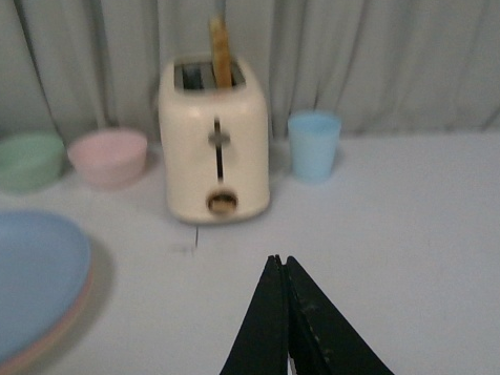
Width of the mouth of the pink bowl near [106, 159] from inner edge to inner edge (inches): 4.5 inches
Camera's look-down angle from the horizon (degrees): 32°
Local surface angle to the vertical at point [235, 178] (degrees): 3°
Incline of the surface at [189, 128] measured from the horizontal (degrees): 83°
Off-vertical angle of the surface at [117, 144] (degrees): 37°
